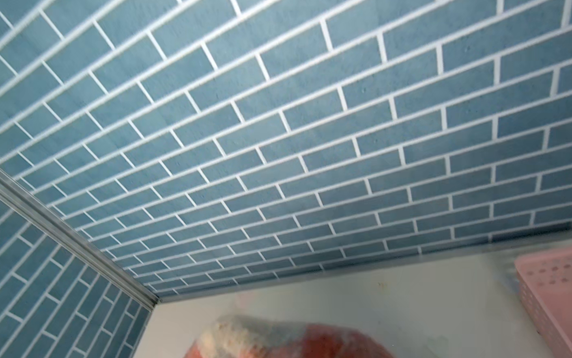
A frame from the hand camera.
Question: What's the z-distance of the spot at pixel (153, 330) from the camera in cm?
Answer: The spot at pixel (153, 330) sits about 71.5 centimeters away.

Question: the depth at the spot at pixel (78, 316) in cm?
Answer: Approximately 63.7 centimeters.

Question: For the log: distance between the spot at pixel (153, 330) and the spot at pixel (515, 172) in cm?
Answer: roughly 87.4 centimeters

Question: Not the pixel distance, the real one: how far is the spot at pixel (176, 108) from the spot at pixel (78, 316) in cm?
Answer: Estimated: 57.9 centimeters.

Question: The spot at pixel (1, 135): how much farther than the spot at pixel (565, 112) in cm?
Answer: Around 11.0 centimeters deeper.

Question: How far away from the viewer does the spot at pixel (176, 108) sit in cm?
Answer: It's roughly 44.3 centimeters from the lens.

